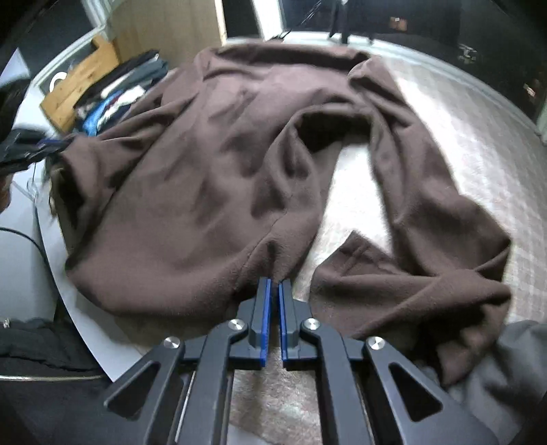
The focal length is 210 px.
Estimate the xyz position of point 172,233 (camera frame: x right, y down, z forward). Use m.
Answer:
(-0.076, 0.004, 0.148)

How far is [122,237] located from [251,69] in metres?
0.313

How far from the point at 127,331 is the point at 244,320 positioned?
0.421 feet

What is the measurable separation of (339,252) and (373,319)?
0.044 metres

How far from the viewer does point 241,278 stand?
4.49 inches

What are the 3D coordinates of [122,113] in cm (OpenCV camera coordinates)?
(-38.8, -29.6, 38.0)

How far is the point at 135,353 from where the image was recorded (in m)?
0.118

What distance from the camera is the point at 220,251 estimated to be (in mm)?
132

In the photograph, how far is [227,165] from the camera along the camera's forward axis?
169 mm

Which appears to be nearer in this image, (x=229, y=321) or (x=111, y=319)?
(x=229, y=321)

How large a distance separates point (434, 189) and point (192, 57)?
0.636 meters

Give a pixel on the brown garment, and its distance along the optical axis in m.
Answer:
(212,164), 0.170 m

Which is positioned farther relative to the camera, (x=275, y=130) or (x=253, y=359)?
(x=275, y=130)

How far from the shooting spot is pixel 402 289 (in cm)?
9.8

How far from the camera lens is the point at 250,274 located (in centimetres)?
11.4

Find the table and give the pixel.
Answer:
(461, 136)

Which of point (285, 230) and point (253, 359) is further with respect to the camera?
point (285, 230)

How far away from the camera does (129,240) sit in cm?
15.1

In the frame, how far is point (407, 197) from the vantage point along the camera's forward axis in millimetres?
127
